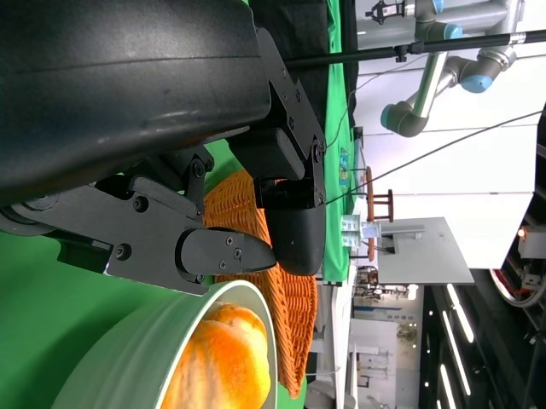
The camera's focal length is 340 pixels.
Query: Tell me if the surface at (3, 314) is farther away than the surface at (470, 188). (Y/N)
Result: N
Query: How far away from the viewer does the surface at (351, 162) sit, in cm?
Result: 138 cm or so.
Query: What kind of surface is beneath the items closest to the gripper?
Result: A bright green tabletop or cloth
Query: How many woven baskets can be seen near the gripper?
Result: There is one woven basket near the gripper.
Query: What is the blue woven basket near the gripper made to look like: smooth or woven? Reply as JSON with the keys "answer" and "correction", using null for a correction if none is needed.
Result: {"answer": "woven", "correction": "The basket is orange-brown, not blue."}
Query: What is the depth value of the bowl located at (180, 342), in cm?
Result: Depth: 16 cm.
